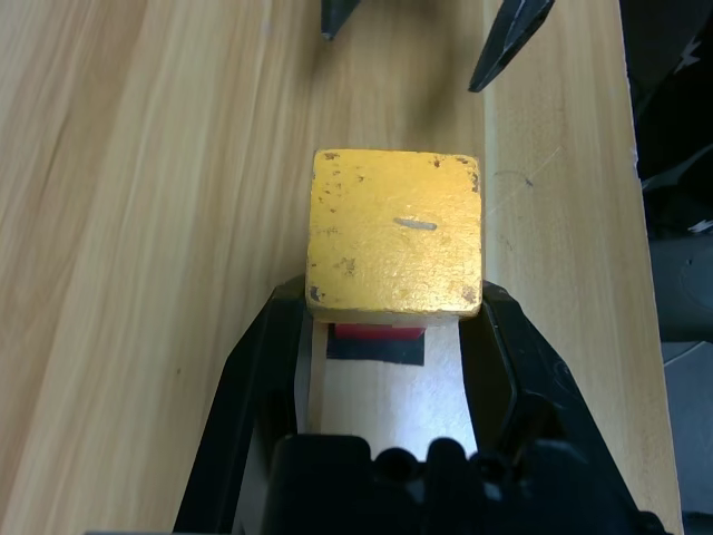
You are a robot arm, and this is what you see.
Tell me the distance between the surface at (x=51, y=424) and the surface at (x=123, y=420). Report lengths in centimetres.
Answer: 3.3cm
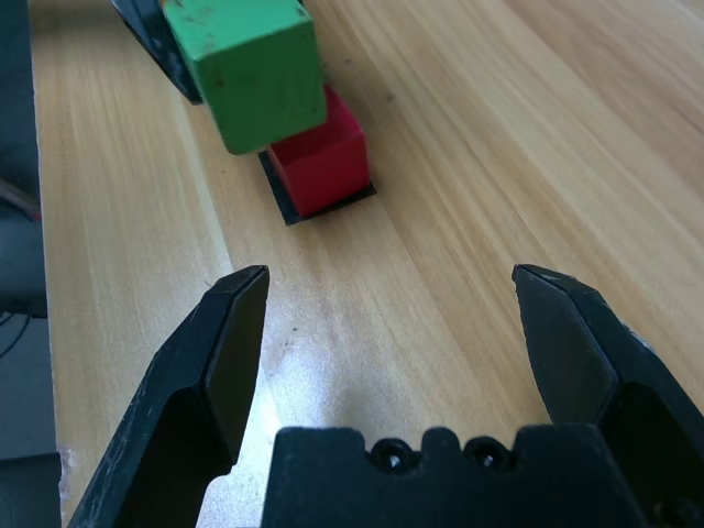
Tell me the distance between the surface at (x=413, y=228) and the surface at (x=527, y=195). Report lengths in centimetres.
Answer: 5.9cm
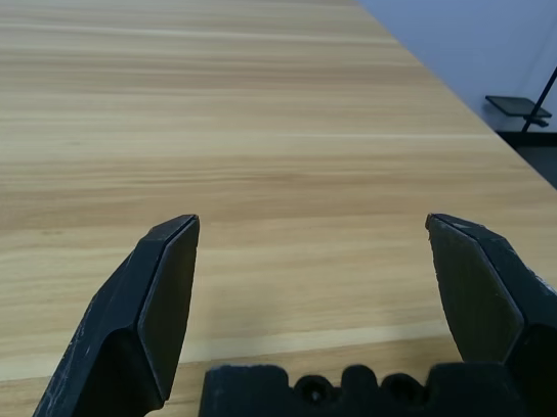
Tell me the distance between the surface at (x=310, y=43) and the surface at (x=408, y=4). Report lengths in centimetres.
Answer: 116.3cm
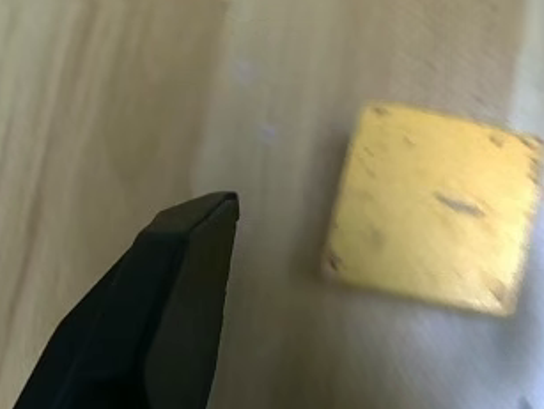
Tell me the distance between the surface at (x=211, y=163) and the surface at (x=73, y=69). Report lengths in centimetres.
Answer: 4.4cm
